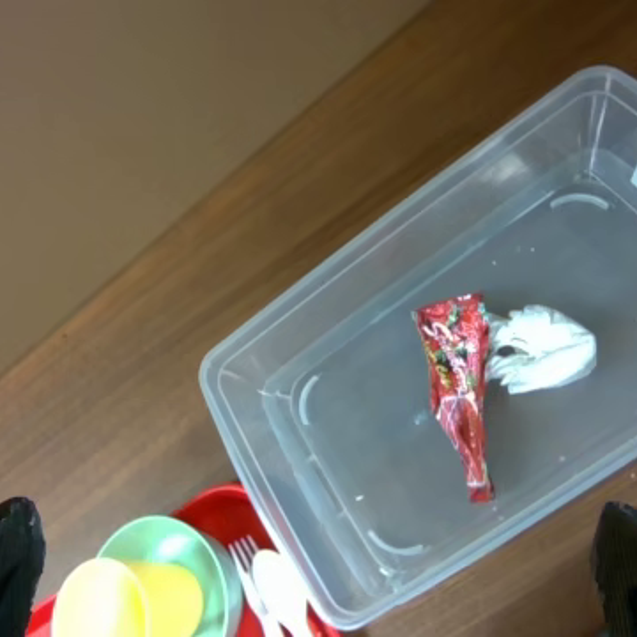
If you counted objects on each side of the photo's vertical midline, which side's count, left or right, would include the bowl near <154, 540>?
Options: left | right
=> left
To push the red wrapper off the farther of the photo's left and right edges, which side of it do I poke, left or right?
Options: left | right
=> right
